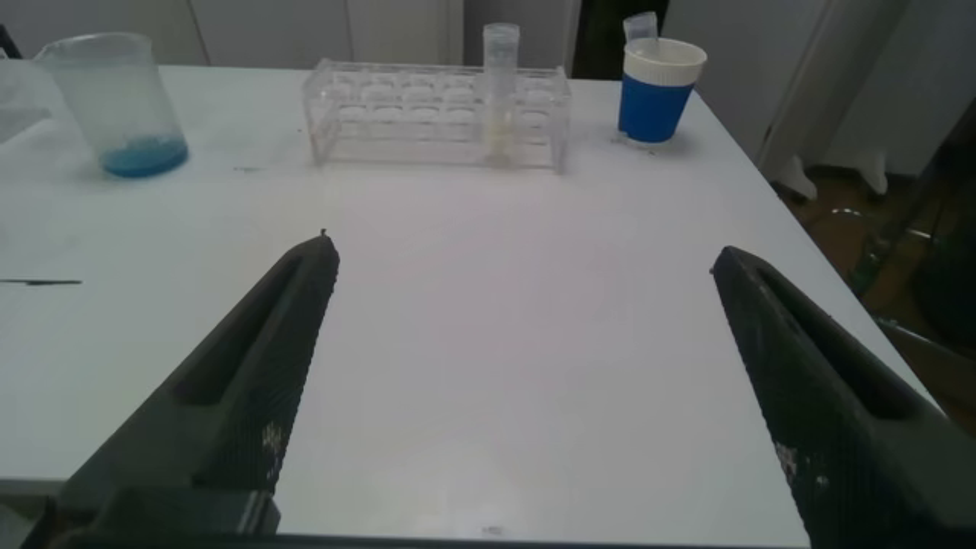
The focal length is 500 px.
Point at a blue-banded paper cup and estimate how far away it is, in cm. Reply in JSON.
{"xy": [662, 66], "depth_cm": 45.2}
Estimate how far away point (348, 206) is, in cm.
42.4
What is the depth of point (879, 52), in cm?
158.4
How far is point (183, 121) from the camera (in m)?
0.54
